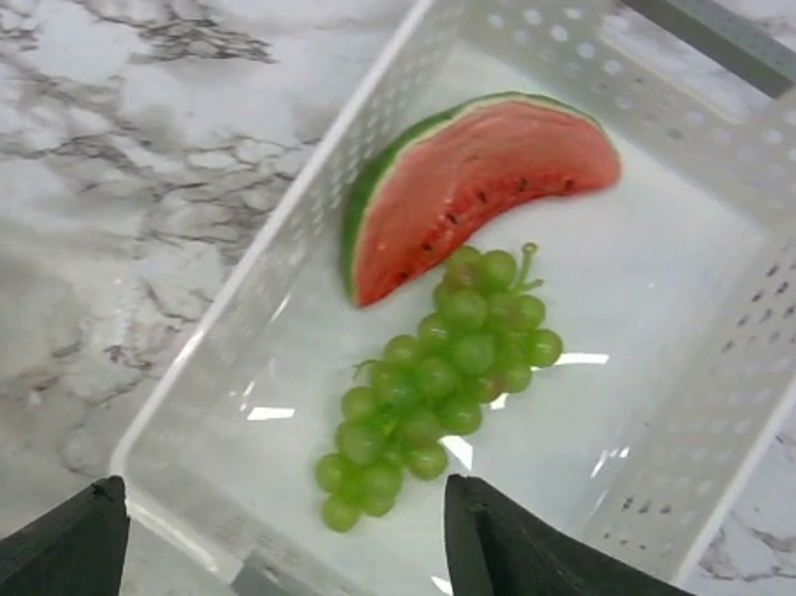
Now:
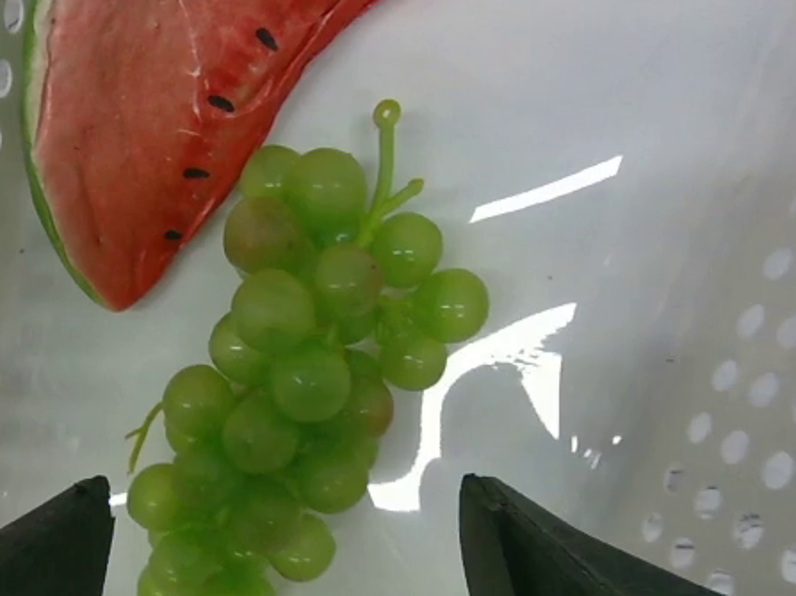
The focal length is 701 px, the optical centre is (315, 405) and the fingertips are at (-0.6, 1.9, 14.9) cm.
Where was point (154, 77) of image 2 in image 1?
[430, 196]
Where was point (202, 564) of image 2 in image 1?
[369, 455]
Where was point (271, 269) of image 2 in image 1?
[471, 291]
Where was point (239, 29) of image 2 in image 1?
[472, 189]
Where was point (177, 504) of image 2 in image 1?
[372, 409]
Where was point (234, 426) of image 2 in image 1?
[425, 367]
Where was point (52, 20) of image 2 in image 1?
[404, 155]
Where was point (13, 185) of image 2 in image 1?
[331, 227]
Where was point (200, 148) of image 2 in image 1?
[435, 236]
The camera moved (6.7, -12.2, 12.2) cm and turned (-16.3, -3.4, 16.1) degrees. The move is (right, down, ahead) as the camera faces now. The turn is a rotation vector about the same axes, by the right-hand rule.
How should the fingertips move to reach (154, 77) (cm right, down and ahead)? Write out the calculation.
In image 1: (430, 196)
Lens distortion: small
Corrected for the turn = (430, 196) rotated by (16.3, 3.4, -16.1) degrees = (390, -85)
Parallax in x = 390 - 154 = 236 px
Pixels from centre = 390 - 315 = 75 px
Depth = (focal length * move right - pixels from centre * move ahead) / parallax = (701 * 6.7 - 75 * 12.2) / 236 = (4696.7 - 915) / 236 = 3781.7 / 236 = 16.0 cm
Right of the camera = (x - centre x) * depth / focal length = (154 - 315) * 16.0 / 701 = -3.7 cm
Down from the camera = (y - centre y) * depth / focal length = (77 - 405) * 16.0 / 701 = -7.5 cm
From the fingertips = (right, down, depth) - fingertips = (-3.7, -7.5, 16.0) - (-0.6, 1.9, 14.9) = (-3.1, -9.4, 1.1) cm
Between the fingers? no
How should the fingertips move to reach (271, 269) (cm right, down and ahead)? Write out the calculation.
In image 1: (471, 291)
Lens distortion: small
Corrected for the turn = (471, 291) rotated by (16.3, 3.4, -16.1) degrees = (461, 17)
Parallax in y = 17 - 269 = -252 px
Pixels from centre = 17 - 405 = -388 px
Depth = (focal length * move down - pixels from centre * move ahead) / parallax = (701 * (-12.2) - (-388) * 12.2) / (-252) = (-8552.2 - (-4733.6)) / (-252) = -3818.6 / (-252) = 15.2 cm
Right of the camera = (x - centre x) * depth / focal length = (271 - 315) * 15.2 / 701 = -1.0 cm
Down from the camera = (y - centre y) * depth / focal length = (269 - 405) * 15.2 / 701 = -2.9 cm
From the fingertips = (right, down, depth) - fingertips = (-1.0, -2.9, 15.2) - (-0.6, 1.9, 14.9) = (-0.4, -4.8, 0.3) cm
Between the fingers? no
